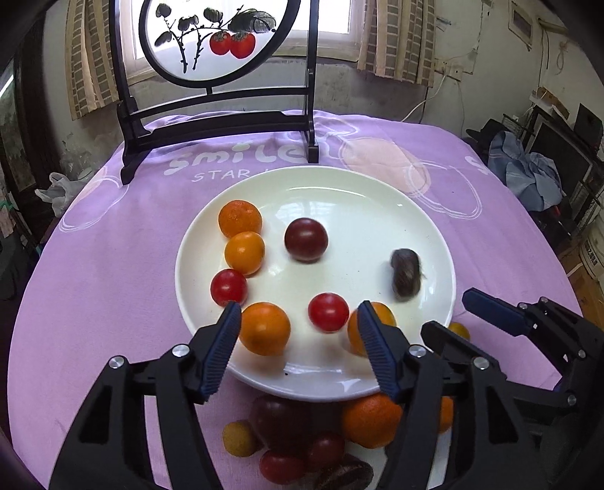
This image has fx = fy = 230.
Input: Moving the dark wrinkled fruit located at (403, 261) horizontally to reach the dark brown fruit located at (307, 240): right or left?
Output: left
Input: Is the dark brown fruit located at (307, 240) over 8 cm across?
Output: Nope.
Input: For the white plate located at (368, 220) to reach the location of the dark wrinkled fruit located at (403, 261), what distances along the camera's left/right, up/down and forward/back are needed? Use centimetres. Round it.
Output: 1 to the right, 4 down and 8 back
